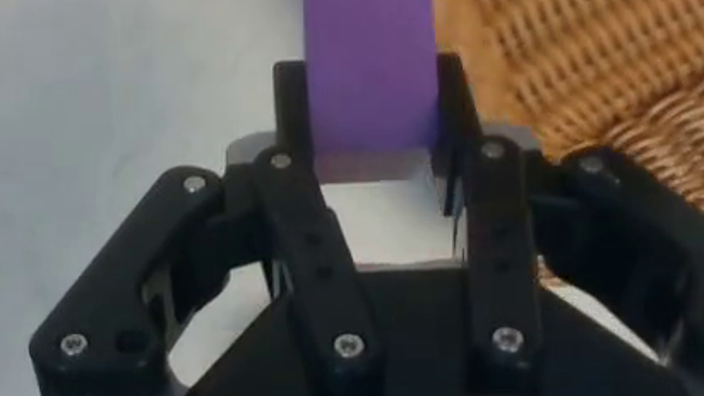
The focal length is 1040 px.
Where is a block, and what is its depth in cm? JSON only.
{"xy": [367, 72], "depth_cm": 20.1}
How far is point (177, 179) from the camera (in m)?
0.183
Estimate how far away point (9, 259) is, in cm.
45.2
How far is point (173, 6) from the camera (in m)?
0.389
